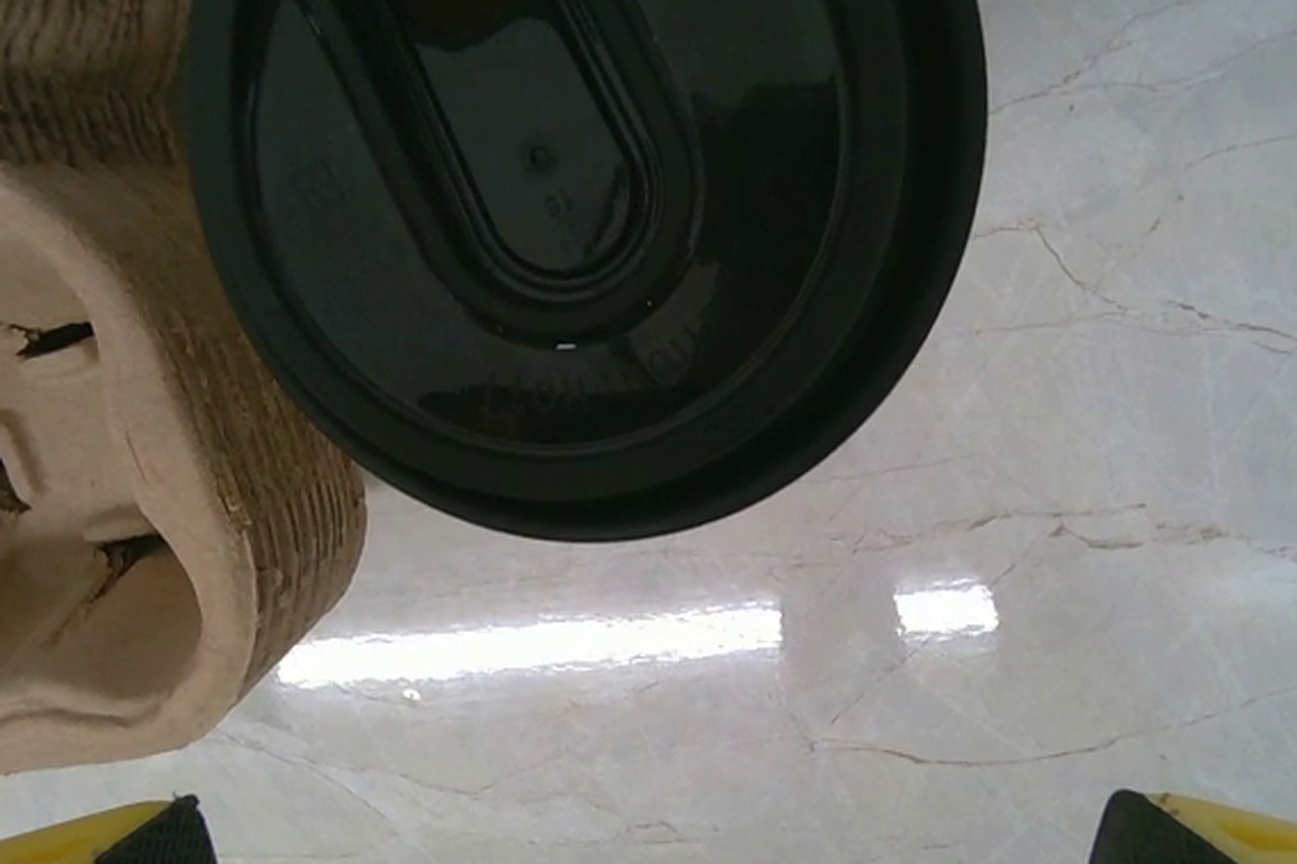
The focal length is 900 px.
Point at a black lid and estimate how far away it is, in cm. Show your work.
Position in the image: (589, 240)
Endpoints: (213, 248), (963, 248)
Size in pixels = 963 − 213 = 750 px
Real size ≈ 7.9 cm
Distance = focal length × real size / size in pixels = 900 × 7.9 / 750 = 9.5 cm
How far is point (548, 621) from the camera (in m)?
0.239
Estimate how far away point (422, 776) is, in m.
0.261
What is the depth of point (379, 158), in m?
0.089
